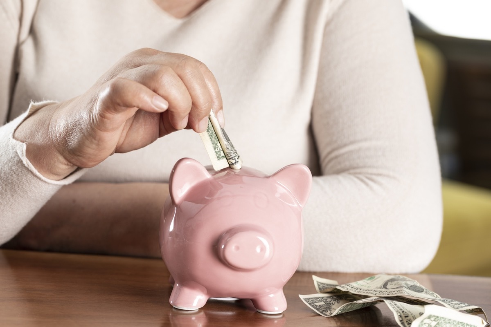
the ceramic piggy bank @ (233, 233), width
A rough figure will do. Tell me briefly. -> For the ceramic piggy bank @ (233, 233), the width is 13 centimetres.
What is the depth value of the ceramic piggy bank @ (233, 233)? A rough figure will do. Use a full sentence. -> The ceramic piggy bank @ (233, 233) appears at a camera distance of 51 centimetres.
Say how far the ceramic piggy bank @ (233, 233) is from the folded dollar bill @ (219, 146). A rough figure will do. Use a full sentence. -> Measured in 3D, the distance from the ceramic piggy bank @ (233, 233) to the folded dollar bill @ (219, 146) is 9 centimetres.
